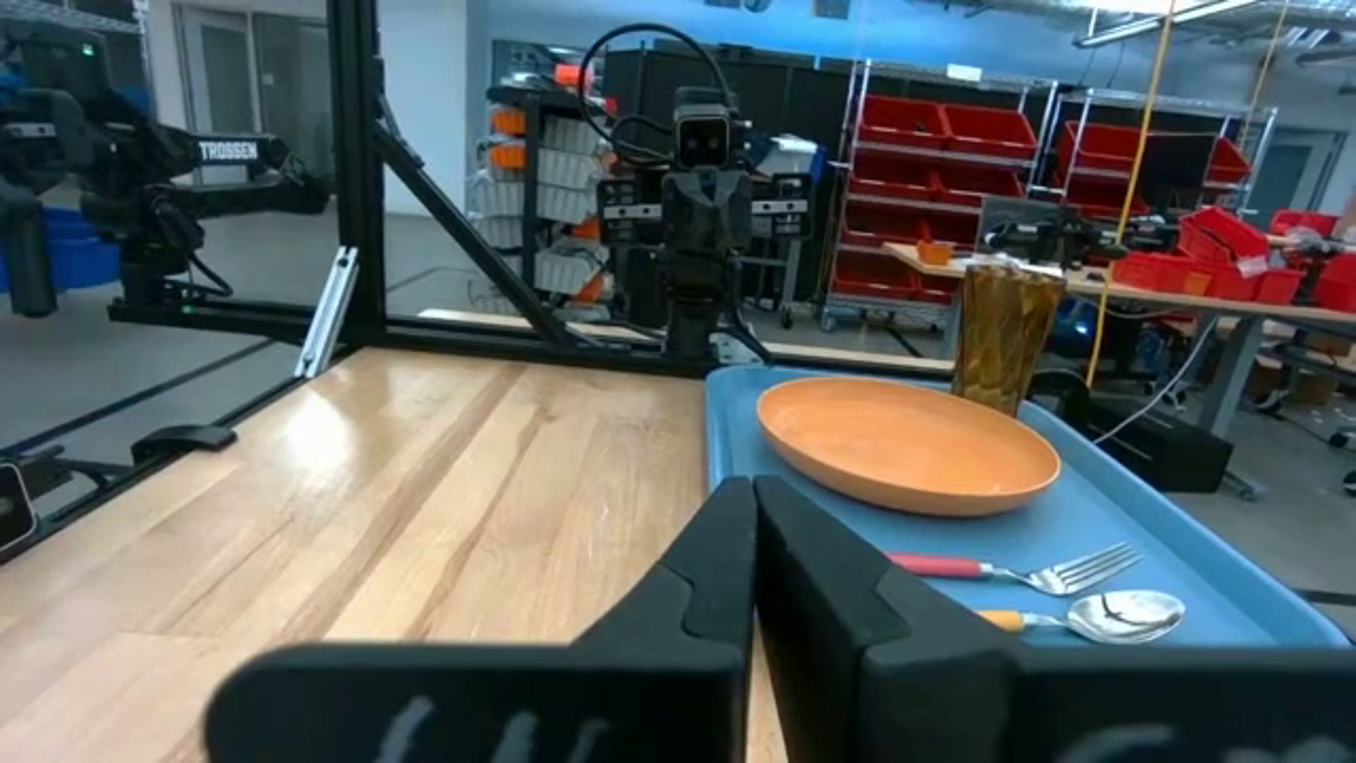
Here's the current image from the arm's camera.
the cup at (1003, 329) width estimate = 7.7 centimeters
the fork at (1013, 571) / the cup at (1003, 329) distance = 26.9 centimeters
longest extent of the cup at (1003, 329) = 12.9 centimeters
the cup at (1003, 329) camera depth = 63.5 centimeters
